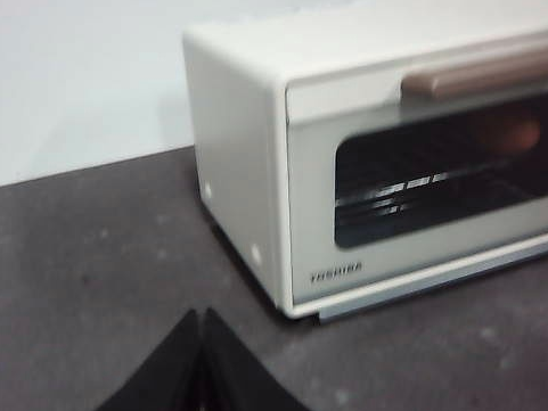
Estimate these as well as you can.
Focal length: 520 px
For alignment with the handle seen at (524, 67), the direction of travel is right.
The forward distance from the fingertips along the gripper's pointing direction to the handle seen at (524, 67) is 8 inches.
